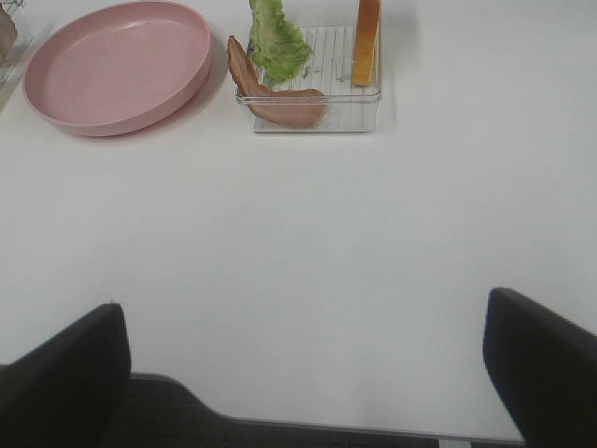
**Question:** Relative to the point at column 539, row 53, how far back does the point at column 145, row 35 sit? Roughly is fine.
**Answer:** Approximately 3 in.

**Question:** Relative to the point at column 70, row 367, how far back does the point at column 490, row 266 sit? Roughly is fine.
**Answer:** Approximately 10 in.

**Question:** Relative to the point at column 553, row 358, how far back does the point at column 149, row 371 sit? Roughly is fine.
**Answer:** Approximately 10 in.

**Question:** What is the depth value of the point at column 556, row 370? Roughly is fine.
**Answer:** Around 4 in.

